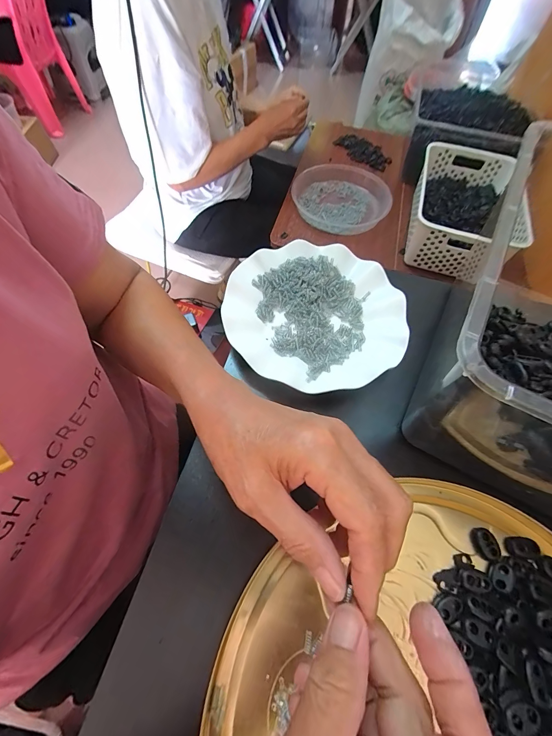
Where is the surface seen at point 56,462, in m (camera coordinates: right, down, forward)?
(-0.142, 0.061, 0.199)

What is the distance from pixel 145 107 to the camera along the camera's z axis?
62.5 cm

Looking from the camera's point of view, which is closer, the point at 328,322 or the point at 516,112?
the point at 328,322

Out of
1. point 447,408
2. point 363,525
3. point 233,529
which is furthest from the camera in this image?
point 233,529

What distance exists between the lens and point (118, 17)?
0.549m

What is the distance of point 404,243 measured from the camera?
0.720 m

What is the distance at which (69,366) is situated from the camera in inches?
7.60

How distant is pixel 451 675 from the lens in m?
0.124

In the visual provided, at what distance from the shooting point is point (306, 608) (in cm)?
27.0

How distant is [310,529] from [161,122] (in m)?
0.814

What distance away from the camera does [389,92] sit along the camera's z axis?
129.3 centimetres

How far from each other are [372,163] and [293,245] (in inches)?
28.41

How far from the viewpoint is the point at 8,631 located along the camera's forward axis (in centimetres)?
21.9

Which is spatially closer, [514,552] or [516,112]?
[514,552]

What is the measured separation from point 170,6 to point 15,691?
3.246 feet

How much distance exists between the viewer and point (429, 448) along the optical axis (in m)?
0.261

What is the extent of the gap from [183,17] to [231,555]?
3.188 feet

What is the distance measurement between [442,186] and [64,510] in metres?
0.977

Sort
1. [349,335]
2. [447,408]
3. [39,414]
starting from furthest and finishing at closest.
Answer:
[349,335] → [447,408] → [39,414]

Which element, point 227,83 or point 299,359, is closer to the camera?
point 299,359

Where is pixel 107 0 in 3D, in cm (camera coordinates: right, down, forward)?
(-30.0, -65.5, 55.1)

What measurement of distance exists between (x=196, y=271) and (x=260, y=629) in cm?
87.3

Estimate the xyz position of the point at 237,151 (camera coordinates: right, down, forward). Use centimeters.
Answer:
(-9.3, -52.0, 74.2)
